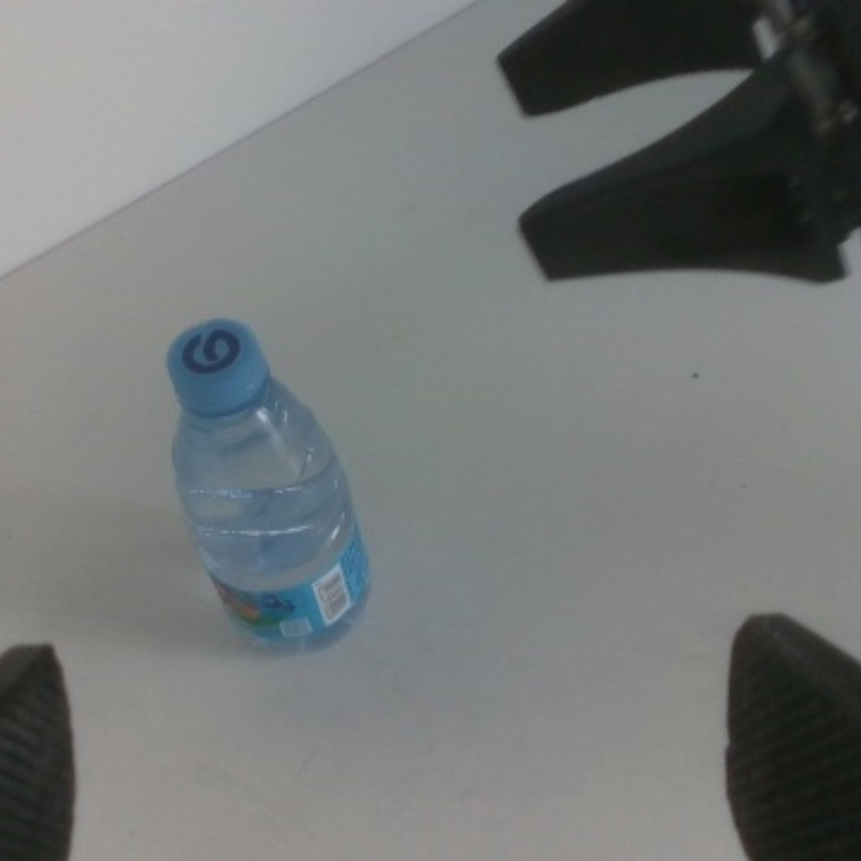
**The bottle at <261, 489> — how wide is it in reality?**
5.9 centimetres

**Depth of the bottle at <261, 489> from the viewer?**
37.5 centimetres

